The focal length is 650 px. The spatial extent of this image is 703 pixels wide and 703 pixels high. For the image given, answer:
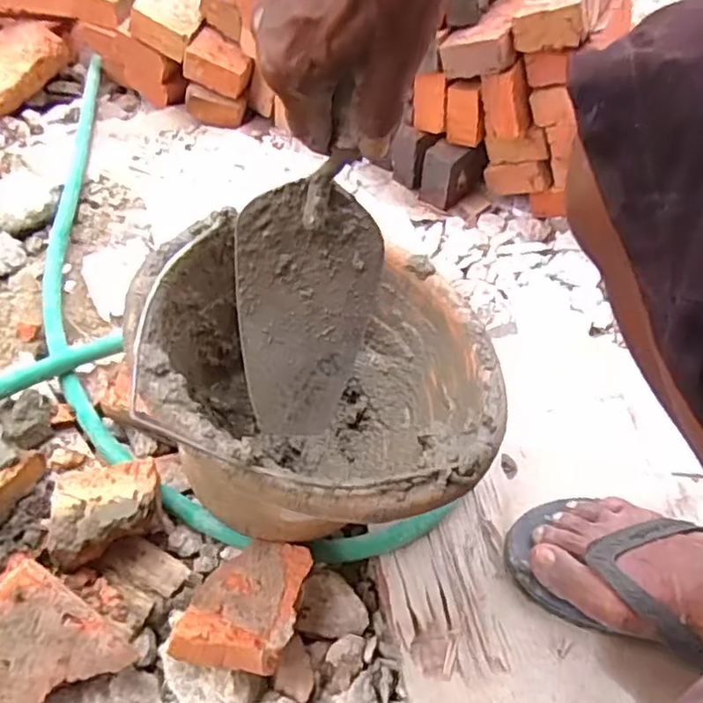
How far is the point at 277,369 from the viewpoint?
36.3 cm

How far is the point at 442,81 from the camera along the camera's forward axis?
74.6 centimetres

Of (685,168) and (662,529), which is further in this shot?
(662,529)

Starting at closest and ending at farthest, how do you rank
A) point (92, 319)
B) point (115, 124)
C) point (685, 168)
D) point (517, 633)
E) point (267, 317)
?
point (685, 168), point (267, 317), point (517, 633), point (92, 319), point (115, 124)

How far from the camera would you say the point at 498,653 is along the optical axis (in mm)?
474

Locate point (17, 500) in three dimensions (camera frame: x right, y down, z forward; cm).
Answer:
(-26.4, 11.8, 51.2)

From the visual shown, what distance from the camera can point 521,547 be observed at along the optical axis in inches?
20.27

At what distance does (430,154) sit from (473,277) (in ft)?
0.536

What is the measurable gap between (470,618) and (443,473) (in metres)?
0.173

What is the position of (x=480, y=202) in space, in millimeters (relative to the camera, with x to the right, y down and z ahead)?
(169, -195, 848)

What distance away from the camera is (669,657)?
47.6cm

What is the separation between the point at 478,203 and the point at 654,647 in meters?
0.557

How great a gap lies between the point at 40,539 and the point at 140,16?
667 mm

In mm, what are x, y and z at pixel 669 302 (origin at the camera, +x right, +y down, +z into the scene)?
(123, -19, 250)

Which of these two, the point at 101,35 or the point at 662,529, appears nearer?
the point at 662,529

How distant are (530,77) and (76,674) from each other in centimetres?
70.7

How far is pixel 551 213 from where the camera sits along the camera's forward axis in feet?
2.694

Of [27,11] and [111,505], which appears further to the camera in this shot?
[27,11]

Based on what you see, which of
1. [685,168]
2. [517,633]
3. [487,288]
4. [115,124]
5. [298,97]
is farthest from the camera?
[115,124]

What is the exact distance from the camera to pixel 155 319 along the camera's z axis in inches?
15.51

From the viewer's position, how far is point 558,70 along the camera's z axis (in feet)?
2.294

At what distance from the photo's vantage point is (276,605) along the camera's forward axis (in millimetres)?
445
